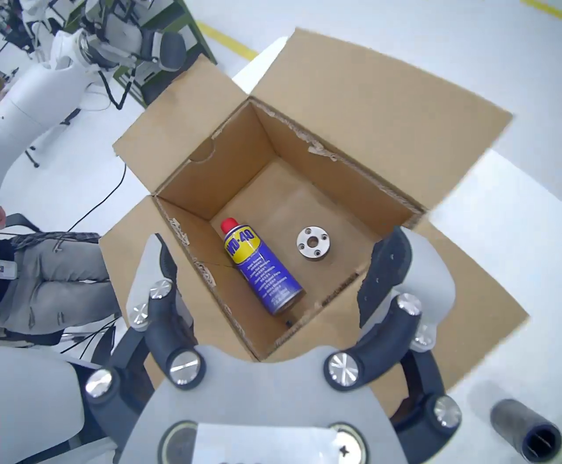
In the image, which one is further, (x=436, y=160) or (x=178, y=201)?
(x=178, y=201)

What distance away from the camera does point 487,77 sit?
982 millimetres

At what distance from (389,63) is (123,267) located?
1.453 feet

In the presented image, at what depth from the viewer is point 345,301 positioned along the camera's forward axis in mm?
206

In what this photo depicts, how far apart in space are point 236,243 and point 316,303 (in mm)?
171

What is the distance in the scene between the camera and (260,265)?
0.343 metres

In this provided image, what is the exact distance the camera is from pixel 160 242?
0.104m

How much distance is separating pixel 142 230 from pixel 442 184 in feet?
1.280

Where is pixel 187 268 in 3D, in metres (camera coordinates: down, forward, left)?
(0.058, 0.274, 0.116)

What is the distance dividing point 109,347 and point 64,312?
0.204 m

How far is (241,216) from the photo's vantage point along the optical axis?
455 mm

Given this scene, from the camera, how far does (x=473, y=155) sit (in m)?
0.188

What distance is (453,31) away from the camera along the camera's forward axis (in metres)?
1.133

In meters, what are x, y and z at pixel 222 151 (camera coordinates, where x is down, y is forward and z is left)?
(-0.130, 0.372, 0.095)

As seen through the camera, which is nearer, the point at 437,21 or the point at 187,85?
the point at 187,85

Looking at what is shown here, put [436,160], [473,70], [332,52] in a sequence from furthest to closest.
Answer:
[473,70] → [332,52] → [436,160]

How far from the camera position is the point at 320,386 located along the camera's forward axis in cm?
5.4

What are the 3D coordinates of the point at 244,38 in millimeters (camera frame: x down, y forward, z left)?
(-1506, 1610, 246)

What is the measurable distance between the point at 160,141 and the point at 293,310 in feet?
1.214

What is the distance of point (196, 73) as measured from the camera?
0.348 meters

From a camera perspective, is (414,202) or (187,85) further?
(187,85)

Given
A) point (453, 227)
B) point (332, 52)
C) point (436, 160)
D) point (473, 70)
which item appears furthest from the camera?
point (473, 70)

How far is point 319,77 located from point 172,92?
9.98 inches
